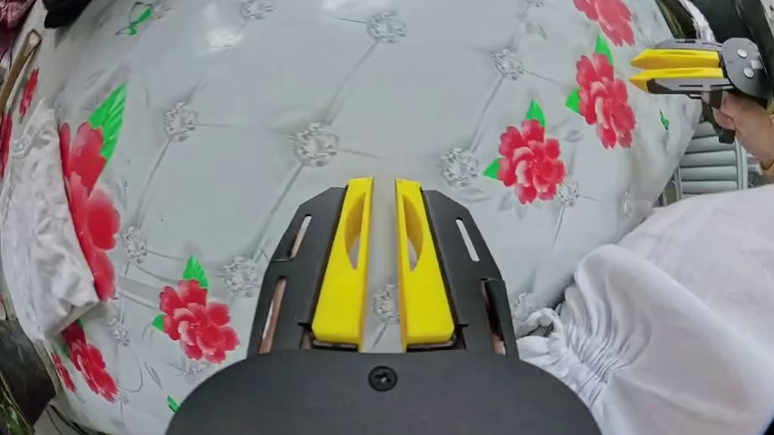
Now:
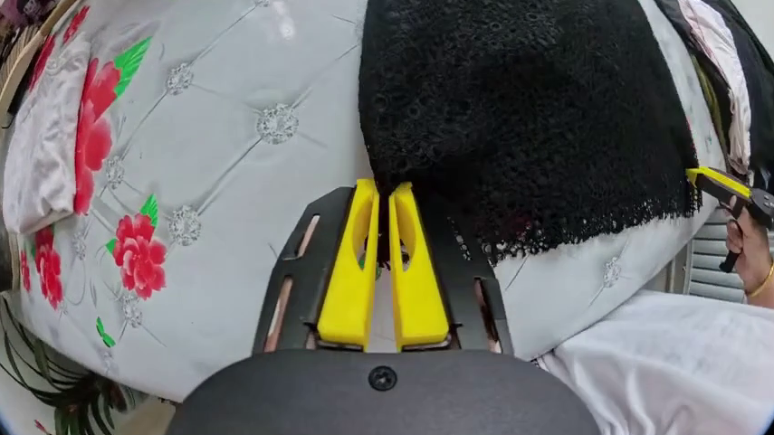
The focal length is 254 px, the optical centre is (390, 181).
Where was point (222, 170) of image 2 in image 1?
[269, 209]
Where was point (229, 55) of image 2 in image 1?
[233, 82]
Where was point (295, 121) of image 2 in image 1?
[335, 138]
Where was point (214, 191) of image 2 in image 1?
[266, 233]
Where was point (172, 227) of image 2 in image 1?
[228, 283]
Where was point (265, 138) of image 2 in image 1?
[307, 163]
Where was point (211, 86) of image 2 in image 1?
[223, 121]
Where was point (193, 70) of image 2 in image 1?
[194, 108]
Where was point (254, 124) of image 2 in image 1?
[290, 151]
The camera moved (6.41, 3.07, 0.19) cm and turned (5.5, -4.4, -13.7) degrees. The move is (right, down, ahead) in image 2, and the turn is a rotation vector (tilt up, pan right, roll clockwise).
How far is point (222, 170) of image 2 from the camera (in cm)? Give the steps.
Same point in image 1: (269, 209)
Lens distortion: too large to triangulate
Estimated depth ≈ 21.1 cm
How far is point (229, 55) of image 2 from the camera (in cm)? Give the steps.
Same point in image 1: (233, 82)
Lens distortion: too large to triangulate
Estimated depth ≈ 22.3 cm
